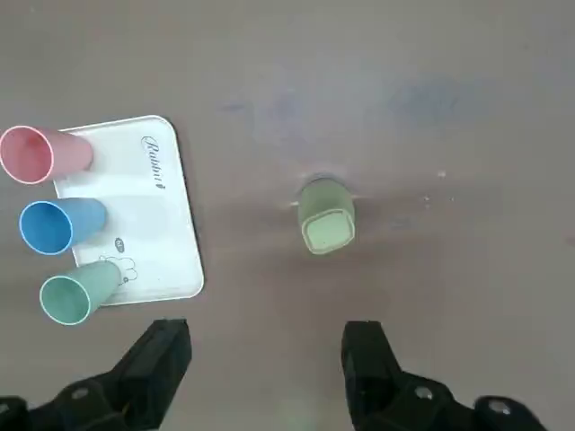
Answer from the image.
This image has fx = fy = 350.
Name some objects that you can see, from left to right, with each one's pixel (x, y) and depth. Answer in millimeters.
1. pink cup: [30, 155], 508 mm
2. blue cup: [51, 227], 531 mm
3. light green cup: [69, 298], 551 mm
4. white rectangular tray: [136, 171], 565 mm
5. light green cup: [326, 209], 331 mm

